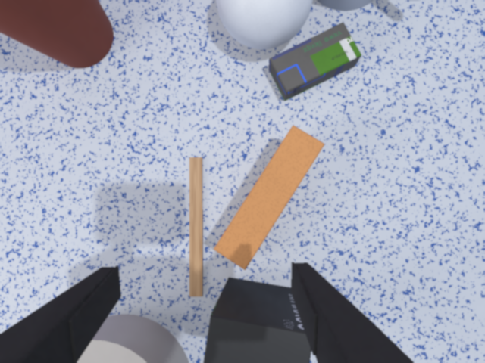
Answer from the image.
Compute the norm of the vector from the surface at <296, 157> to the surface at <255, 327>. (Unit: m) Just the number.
0.106
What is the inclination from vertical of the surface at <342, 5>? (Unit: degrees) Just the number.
5
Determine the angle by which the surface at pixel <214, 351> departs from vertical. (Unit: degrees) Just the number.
90
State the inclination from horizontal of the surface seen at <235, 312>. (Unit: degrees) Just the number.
90
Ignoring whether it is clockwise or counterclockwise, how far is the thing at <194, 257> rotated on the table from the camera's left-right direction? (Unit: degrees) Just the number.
89
